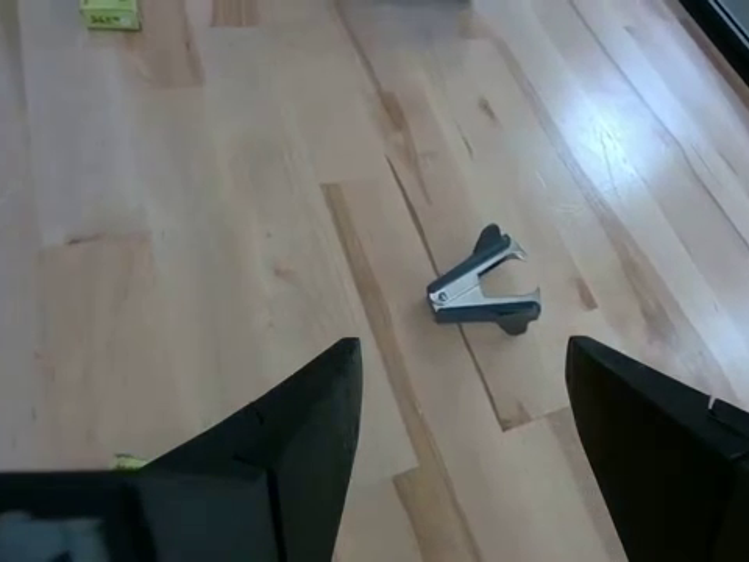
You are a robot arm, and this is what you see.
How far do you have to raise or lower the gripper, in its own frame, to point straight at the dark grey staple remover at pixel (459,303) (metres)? down by 0.044
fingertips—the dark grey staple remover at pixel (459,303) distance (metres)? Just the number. 0.143
